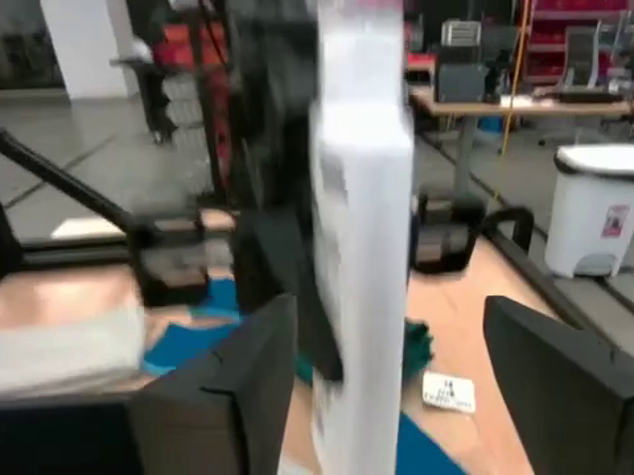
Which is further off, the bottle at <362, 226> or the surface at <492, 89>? surface at <492, 89>
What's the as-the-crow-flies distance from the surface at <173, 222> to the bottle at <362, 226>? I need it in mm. 112
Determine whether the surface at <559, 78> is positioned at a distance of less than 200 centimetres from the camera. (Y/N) N
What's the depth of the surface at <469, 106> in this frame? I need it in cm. 210.0
